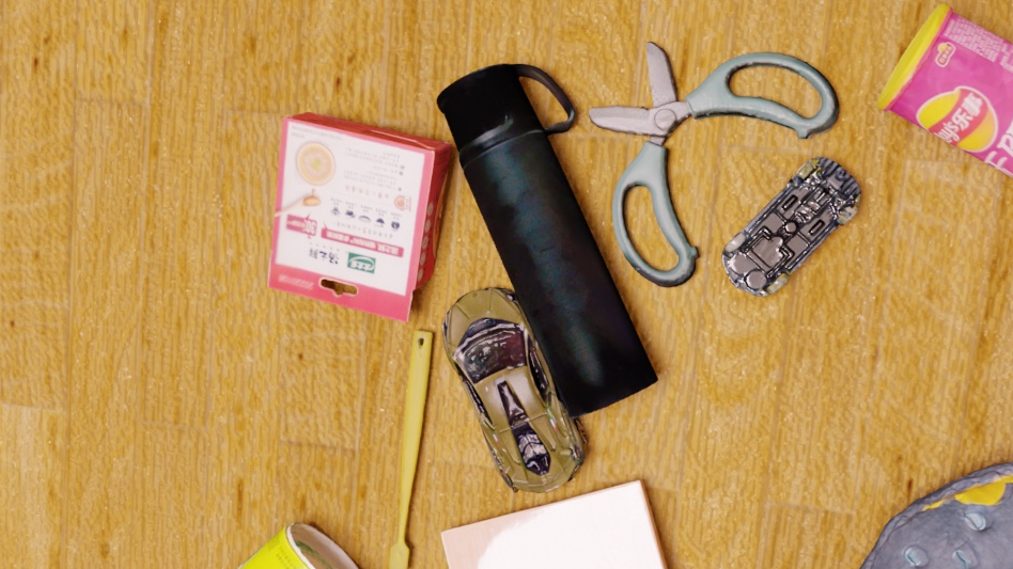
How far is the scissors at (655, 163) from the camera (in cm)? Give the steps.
Edges: (811, 65), (628, 262)
Real span across the line of sight ≈ 18.8 cm
Span in the image = √((811 − 628)² + (262 − 65)²) = 269 px
Focal length ≈ 980 px
Distance = focal length × real span ÷ span in the image = 980 × 18.8 ÷ 269 = 68.5 cm
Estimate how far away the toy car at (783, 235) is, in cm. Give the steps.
Edges: (847, 171), (734, 285)
Real span across the line of sight ≈ 11.0 cm
Span in the image = √((847 − 734)² + (285 − 171)²) = 161 px
Distance = focal length × real span ÷ span in the image = 980 × 11.0 ÷ 161 = 67.0 cm
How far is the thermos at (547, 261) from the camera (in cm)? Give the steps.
Edges: (489, 67), (617, 402)
Real span across the line of sight ≈ 25.1 cm
Span in the image = √((617 − 489)² + (402 − 67)²) = 359 px
Distance = focal length × real span ÷ span in the image = 980 × 25.1 ÷ 359 = 68.5 cm
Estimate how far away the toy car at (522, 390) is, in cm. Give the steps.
Edges: (463, 294), (558, 487)
Real span across the line of sight ≈ 15.7 cm
Span in the image = √((558 − 463)² + (487 − 294)²) = 215 px
Distance = focal length × real span ÷ span in the image = 980 × 15.7 ÷ 215 = 71.6 cm
